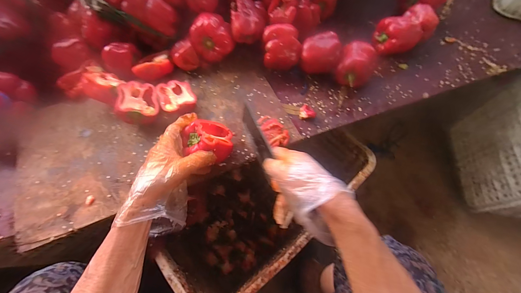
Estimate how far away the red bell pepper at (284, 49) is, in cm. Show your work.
Edge pixels: (281, 23), (281, 70)
Actual span ≈ 11.2 cm
Span in pixels = 70 - 23 = 47 px
Focal length ≈ 220 px
Depth = focal length * actual span / span in pixels = 220 * 11.2 / 47 = 52.4 cm
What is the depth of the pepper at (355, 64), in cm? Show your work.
Edge pixels: (365, 42), (348, 86)
Actual span ≈ 11.4 cm
Span in pixels = sqrt((365 - 348)^2 + (86 - 42)^2) = 47 px
Depth = focal length * actual span / span in pixels = 220 * 11.4 / 47 = 53.4 cm
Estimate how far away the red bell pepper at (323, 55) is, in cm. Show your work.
Edge pixels: (320, 32), (320, 73)
Actual span ≈ 9.7 cm
Span in pixels = 73 - 32 = 41 px
Depth = focal length * actual span / span in pixels = 220 * 9.7 / 41 = 52.0 cm
